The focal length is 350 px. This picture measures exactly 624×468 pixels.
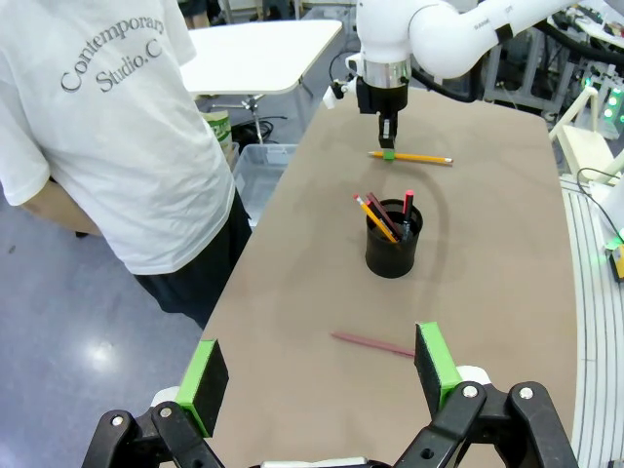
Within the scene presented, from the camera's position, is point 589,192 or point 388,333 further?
point 589,192

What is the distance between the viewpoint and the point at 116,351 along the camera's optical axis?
1521 mm

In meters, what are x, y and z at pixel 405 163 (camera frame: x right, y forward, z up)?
(0.190, 0.712, 0.165)

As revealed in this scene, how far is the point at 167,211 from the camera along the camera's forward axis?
0.637 m

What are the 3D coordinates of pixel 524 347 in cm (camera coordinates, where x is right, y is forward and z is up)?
(32.4, 46.3, -16.2)

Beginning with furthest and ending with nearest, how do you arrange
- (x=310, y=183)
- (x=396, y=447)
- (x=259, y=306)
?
(x=310, y=183)
(x=259, y=306)
(x=396, y=447)

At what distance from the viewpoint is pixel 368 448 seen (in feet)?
1.366

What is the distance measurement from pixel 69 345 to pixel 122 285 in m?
0.471

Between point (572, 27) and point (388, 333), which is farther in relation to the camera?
point (572, 27)

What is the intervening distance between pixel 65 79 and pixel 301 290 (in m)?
0.494

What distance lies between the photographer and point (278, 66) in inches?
40.55

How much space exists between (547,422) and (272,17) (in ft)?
14.265

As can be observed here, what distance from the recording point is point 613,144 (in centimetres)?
193.9

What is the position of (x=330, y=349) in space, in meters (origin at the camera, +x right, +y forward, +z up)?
(0.023, 0.506, -0.158)

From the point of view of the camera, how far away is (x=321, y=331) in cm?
52.4

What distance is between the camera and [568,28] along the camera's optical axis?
5.086 ft

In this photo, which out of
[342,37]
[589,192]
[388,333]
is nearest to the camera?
[388,333]

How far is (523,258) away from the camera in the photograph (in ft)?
1.811

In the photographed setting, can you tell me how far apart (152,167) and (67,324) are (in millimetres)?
1656

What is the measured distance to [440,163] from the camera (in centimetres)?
70.3

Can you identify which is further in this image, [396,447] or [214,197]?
[214,197]

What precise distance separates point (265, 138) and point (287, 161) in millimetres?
379

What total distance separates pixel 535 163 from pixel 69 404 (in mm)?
2118
